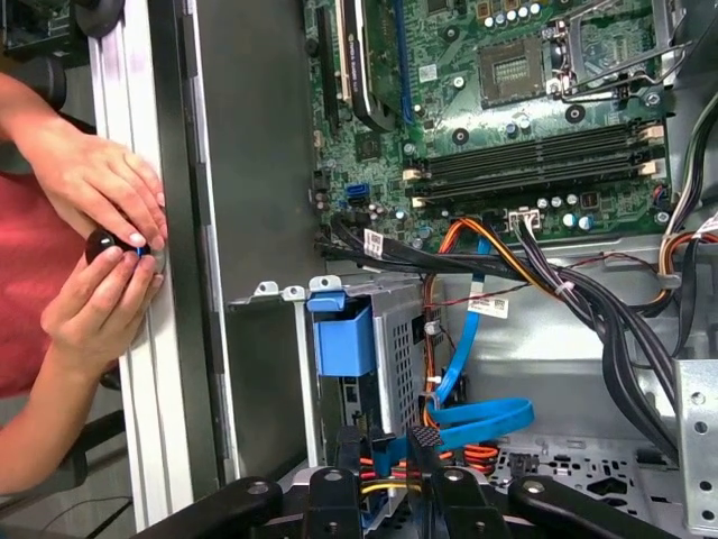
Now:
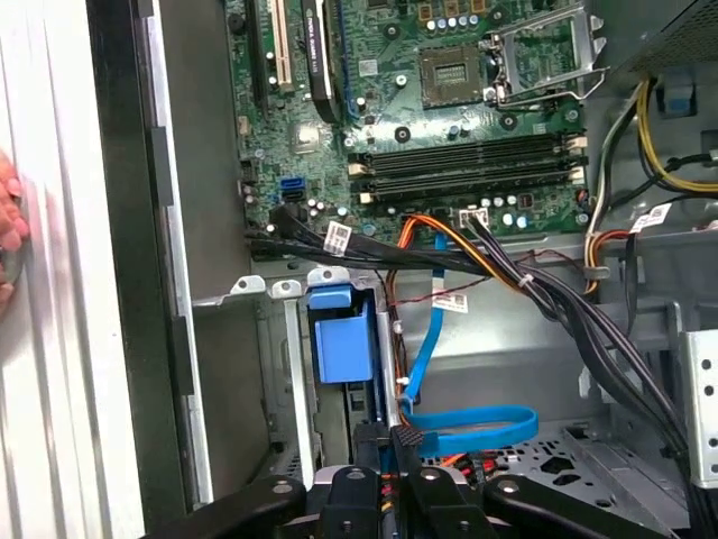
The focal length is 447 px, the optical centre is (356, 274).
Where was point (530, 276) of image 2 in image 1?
[569, 283]
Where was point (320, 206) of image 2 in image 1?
[379, 210]
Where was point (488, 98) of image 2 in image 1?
[551, 90]
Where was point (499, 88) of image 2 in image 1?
[564, 78]
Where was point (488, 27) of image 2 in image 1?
[554, 13]
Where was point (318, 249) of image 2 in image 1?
[360, 253]
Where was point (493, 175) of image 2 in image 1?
[553, 174]
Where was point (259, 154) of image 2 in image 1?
[331, 163]
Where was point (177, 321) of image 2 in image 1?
[213, 316]
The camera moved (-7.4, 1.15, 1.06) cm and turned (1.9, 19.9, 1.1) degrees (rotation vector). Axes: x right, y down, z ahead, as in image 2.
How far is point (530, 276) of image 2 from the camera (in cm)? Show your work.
In image 1: (569, 283)
Lens distortion: small
Without the rotation = (569, 283) rotated by (-1.9, -19.9, -1.1) degrees = (400, 294)
Shift in x = 400 − 530 = -130 px
Pixels from centre = 400 − 356 = 44 px
Depth = (focal length × move right − pixels from centre × move ahead) ÷ shift = (447 × (-7.4) − 44 × 1.06) ÷ (-130) = (-3307.8 − 46.64) ÷ (-130) = -3354.44 ÷ (-130) = 25.8 cm
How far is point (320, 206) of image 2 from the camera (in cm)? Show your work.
In image 1: (379, 210)
Lens distortion: small
Without the rotation = (379, 210) rotated by (-1.9, -19.9, -1.1) degrees = (219, 224)
Shift in x = 219 − 320 = -101 px
Pixels from centre = 219 − 356 = -137 px
Depth = (focal length × move right − pixels from centre × move ahead) ÷ shift = (447 × (-7.4) − (-137) × 1.06) ÷ (-101) = (-3307.8 − (-145.22)) ÷ (-101) = -3162.58 ÷ (-101) = 31.3 cm
